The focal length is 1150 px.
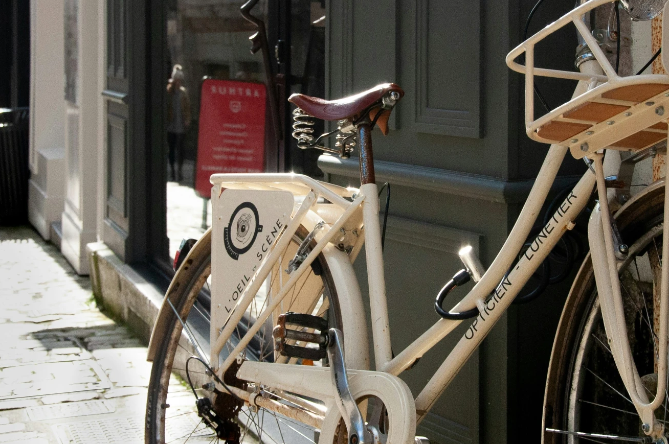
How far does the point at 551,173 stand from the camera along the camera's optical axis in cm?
234

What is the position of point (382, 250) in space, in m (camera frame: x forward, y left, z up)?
(2.94, -0.12, -0.07)

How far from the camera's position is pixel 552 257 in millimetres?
2594

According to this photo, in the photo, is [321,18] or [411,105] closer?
[411,105]

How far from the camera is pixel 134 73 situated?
7272 mm

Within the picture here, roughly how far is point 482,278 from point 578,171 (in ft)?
2.69

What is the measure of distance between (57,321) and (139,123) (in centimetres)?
131

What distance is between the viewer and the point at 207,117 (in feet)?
21.0

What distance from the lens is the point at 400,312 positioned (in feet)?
12.0

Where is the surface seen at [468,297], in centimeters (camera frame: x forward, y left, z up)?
(251, -29, -16)

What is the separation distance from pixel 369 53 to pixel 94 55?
5.38 meters

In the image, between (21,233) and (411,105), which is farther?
(21,233)

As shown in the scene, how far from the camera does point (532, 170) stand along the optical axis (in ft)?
10.3

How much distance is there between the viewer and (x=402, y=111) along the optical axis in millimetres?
3609

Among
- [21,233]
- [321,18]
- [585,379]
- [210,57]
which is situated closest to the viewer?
[585,379]

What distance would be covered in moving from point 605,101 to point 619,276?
0.39 metres

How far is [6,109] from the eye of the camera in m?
12.6

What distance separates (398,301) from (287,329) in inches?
34.2

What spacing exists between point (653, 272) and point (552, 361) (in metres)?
0.32

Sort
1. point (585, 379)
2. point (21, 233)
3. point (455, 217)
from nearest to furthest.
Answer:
point (585, 379) < point (455, 217) < point (21, 233)

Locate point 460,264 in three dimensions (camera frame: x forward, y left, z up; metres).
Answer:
(3.37, -0.37, -0.13)

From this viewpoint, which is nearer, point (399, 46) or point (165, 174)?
point (399, 46)

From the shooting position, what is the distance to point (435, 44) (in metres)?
3.41
